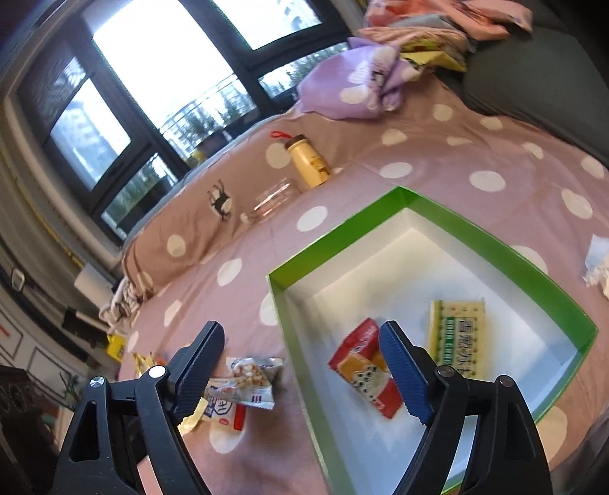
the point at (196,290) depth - 49 centimeters
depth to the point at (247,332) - 33 centimeters
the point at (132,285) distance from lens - 68 centimeters
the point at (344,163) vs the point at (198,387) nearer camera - the point at (198,387)
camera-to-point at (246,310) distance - 37 centimeters
